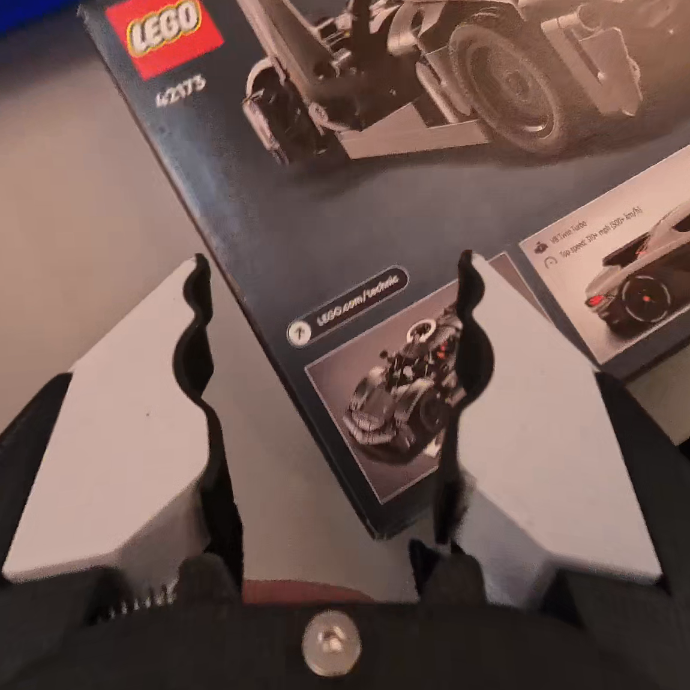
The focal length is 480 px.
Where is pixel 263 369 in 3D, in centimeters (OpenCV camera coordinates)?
(-4.5, 1.1, 26.3)

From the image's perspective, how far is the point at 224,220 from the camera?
7.75 inches

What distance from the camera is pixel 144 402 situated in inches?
3.27

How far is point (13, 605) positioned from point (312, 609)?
3.5cm

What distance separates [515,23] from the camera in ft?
0.71

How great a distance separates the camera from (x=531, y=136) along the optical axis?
0.21 meters

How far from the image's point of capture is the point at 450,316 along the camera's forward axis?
0.20 meters

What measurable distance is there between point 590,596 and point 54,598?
0.06 meters

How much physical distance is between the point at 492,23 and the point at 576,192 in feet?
0.29

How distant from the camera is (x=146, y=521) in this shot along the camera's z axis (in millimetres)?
66

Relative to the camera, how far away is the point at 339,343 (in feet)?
0.64

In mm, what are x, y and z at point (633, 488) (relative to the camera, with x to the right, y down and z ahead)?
(41, 20, 72)

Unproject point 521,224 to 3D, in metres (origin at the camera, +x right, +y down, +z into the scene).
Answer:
(0.076, -0.054, 0.207)

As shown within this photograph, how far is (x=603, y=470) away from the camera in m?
0.07

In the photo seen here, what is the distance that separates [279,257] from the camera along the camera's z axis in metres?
0.20
